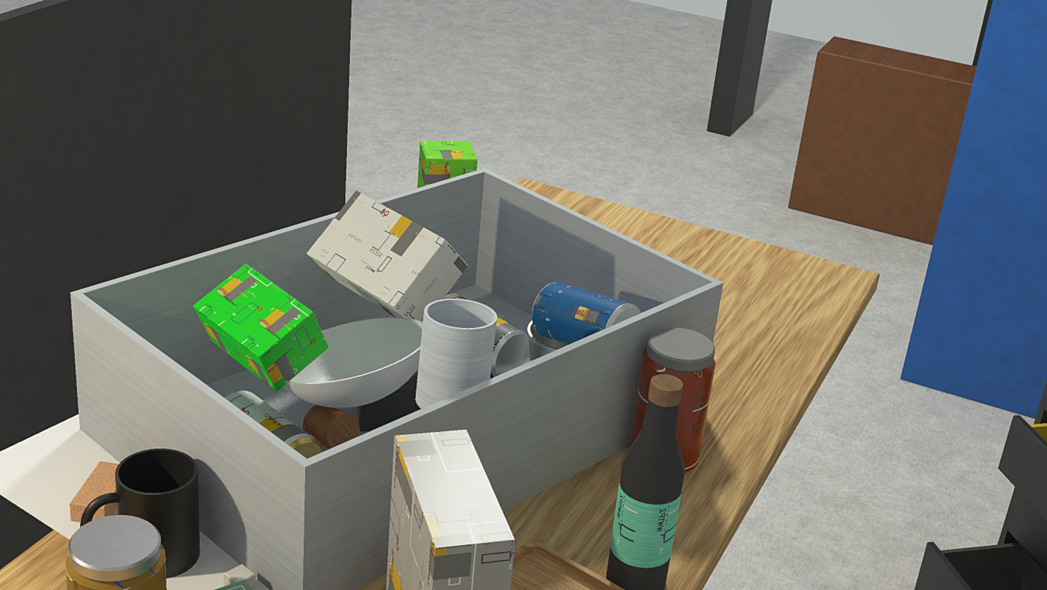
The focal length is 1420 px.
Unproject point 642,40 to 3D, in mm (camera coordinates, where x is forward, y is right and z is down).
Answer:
(5620, 468, -1003)

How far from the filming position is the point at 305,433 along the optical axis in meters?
1.482

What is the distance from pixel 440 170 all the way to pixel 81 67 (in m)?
0.468

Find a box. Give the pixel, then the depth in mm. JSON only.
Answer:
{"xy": [261, 326], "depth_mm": 1457}

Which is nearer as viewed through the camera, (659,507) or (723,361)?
(659,507)

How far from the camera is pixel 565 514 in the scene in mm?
1507

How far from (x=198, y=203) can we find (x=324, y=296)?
427 millimetres

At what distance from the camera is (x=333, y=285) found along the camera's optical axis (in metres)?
1.749

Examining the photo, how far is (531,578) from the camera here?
1.403 m

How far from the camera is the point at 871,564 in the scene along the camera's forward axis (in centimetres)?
275.7

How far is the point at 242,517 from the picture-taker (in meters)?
1.356

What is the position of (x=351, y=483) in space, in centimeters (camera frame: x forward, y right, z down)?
(130.3, -15.7, 17.2)

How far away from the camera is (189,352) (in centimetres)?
162.5

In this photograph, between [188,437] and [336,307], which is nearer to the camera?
[188,437]

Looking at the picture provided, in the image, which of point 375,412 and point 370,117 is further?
point 370,117

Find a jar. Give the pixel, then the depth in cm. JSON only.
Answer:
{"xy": [116, 555], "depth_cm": 122.6}

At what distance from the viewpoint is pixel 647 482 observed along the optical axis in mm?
1330

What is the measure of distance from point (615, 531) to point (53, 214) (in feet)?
2.831

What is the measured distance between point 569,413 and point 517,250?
0.399m
